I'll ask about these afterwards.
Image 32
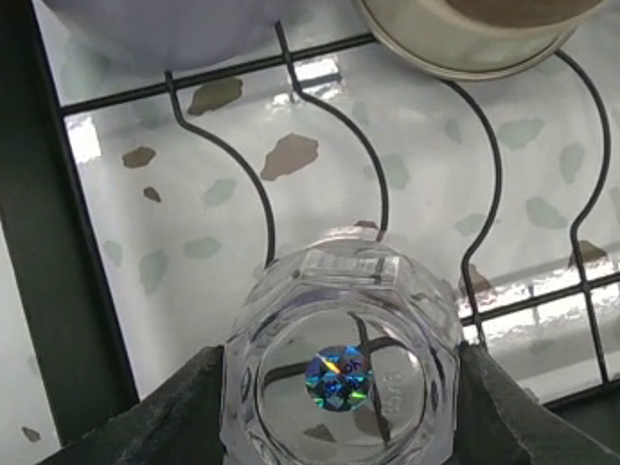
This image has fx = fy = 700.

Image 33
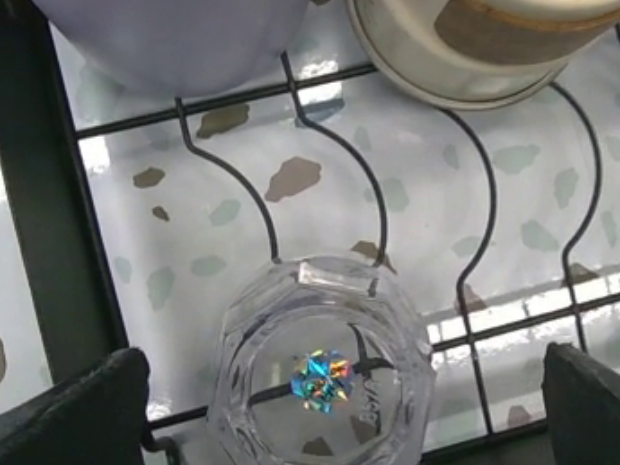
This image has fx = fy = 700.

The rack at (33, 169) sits 18.1 centimeters from the camera.
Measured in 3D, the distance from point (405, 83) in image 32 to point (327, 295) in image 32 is 11.6 centimeters.
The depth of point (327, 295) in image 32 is 13.4 centimeters.
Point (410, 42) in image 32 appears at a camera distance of 19.4 centimeters.
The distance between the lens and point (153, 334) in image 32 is 22.7 centimeters.
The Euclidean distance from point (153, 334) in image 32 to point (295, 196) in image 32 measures 6.3 centimeters.
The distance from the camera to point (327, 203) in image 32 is 22.9 centimeters.
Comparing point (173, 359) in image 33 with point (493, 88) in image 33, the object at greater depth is point (173, 359) in image 33.
